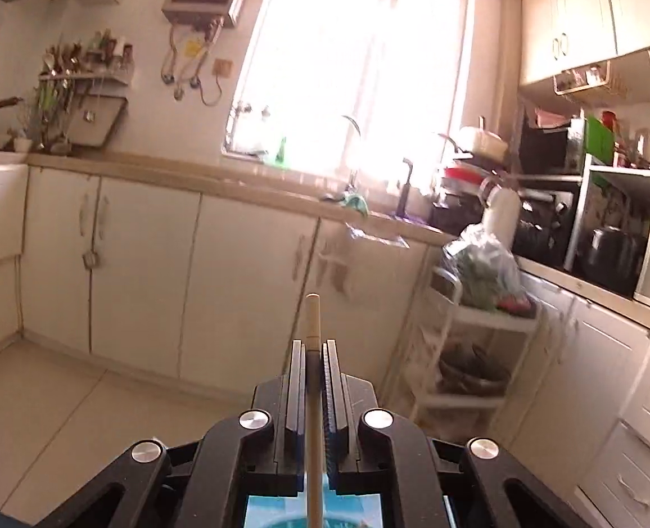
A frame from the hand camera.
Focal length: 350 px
Q: So how far away from us is the spot at pixel (x=230, y=7) in this picture?
[A] 366.4 cm [B] 116.2 cm [C] 206.4 cm [D] 65.5 cm
A: [B] 116.2 cm
Q: Work out how far the spot at pixel (x=378, y=287) is from the spot at pixel (x=365, y=261).
[A] 21.5 cm [B] 14.2 cm [C] 9.4 cm [D] 6.3 cm
A: [C] 9.4 cm
Q: The spot at pixel (x=370, y=484) vs the spot at pixel (x=239, y=324), which is nearer the lens?
[A] the spot at pixel (x=370, y=484) [B] the spot at pixel (x=239, y=324)
A: [A] the spot at pixel (x=370, y=484)
Q: What's the depth to the spot at pixel (x=365, y=261)?
[A] 306.0 cm [B] 139.5 cm [C] 94.2 cm [D] 206.6 cm
A: [C] 94.2 cm
